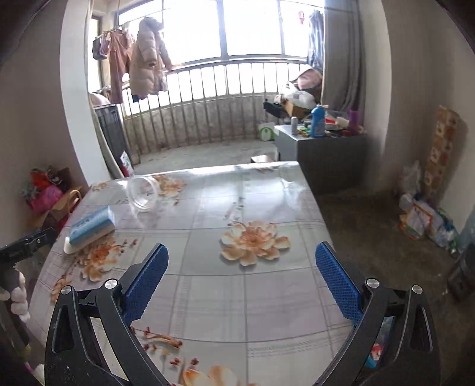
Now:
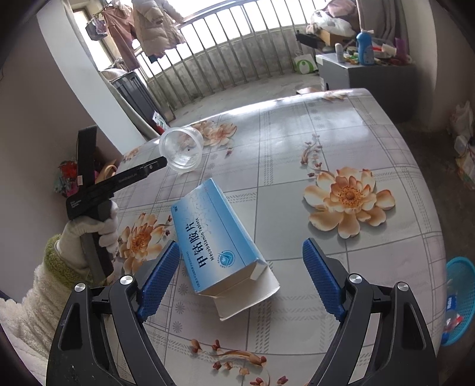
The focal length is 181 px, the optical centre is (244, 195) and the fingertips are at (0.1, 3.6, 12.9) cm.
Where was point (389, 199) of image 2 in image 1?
[286, 243]
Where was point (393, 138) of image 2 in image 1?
[305, 200]
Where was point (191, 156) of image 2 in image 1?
[148, 200]
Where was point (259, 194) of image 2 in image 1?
[191, 234]
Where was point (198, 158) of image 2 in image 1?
[153, 202]
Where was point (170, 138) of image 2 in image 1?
[135, 183]
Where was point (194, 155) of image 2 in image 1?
[151, 199]
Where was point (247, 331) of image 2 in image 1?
[169, 321]
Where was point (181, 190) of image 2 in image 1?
[137, 223]
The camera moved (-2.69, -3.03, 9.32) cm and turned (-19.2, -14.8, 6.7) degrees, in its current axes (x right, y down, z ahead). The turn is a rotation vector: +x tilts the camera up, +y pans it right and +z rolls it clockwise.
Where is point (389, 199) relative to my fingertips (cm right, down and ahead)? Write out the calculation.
Match in image 1: (286, 243)
Lens distortion: too large to triangulate
Depth ≈ 15.2 cm
Right of the camera ≈ 16.1 cm
Down from the camera ≈ 0.4 cm
Offset = (right, down, depth) − fingertips = (16.1, 0.4, 15.2) − (0.1, 3.6, 12.9) = (16.0, -3.2, 2.3) cm
Between the fingers? no
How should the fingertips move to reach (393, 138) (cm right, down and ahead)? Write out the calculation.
Match in image 1: (305, 200)
Lens distortion: too large to triangulate
Depth ≈ 19.3 cm
Right of the camera ≈ 22.5 cm
Down from the camera ≈ -8.6 cm
Offset = (right, down, depth) − fingertips = (22.5, -8.6, 19.3) − (0.1, 3.6, 12.9) = (22.4, -12.2, 6.4) cm
Between the fingers? no
